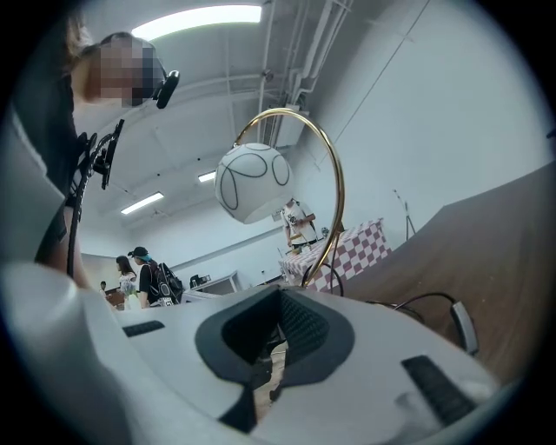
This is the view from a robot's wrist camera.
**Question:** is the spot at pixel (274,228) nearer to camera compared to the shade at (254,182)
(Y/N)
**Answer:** N

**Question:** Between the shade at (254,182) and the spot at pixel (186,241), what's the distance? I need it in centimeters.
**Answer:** It's about 403.8cm.

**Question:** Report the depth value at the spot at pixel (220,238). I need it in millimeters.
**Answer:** About 3424mm from the camera.

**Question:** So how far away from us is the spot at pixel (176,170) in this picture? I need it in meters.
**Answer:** The depth is 2.408m.

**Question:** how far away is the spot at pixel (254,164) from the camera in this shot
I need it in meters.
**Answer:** About 0.150m.

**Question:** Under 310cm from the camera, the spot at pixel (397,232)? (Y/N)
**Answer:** Y

